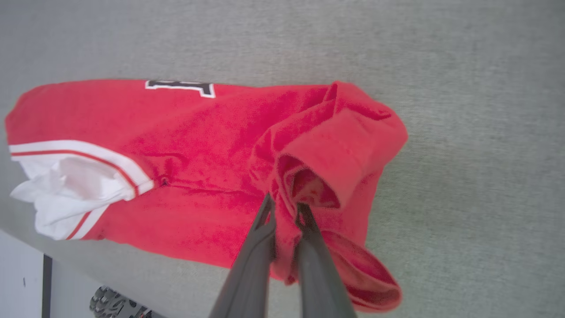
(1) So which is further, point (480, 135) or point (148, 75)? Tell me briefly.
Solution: Looks like point (148, 75).
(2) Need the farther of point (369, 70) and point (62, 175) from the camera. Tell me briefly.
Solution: Point (62, 175) is further away.
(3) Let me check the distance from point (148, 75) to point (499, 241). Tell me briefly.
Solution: I'd say 29 cm.
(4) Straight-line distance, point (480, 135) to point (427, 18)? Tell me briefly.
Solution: Roughly 8 cm in a straight line.
